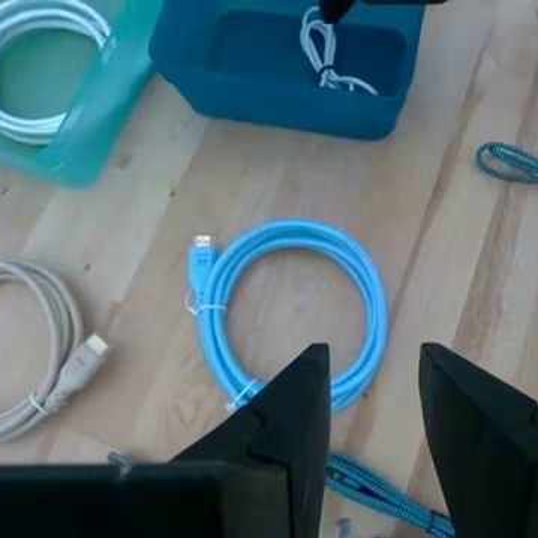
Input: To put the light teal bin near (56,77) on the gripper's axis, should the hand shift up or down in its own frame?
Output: Up.
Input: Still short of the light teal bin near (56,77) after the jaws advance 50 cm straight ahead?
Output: Nope.
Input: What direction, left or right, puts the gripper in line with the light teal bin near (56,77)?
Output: Left.
